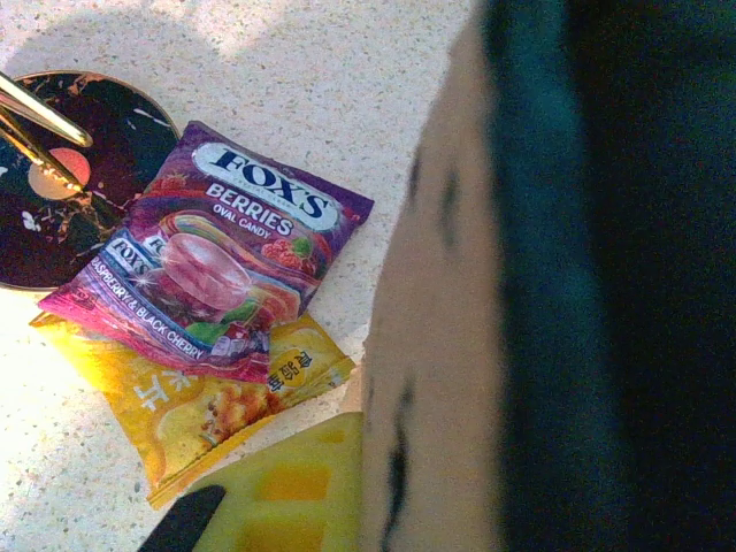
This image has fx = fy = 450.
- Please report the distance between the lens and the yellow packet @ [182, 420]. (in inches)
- 9.6 inches.
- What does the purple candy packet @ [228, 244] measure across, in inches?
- 4.4 inches.
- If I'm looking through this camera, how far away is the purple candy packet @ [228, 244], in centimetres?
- 25.4 centimetres.
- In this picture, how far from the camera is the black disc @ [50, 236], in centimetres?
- 27.0 centimetres.
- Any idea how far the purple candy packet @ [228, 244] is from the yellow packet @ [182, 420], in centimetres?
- 10.0 centimetres.
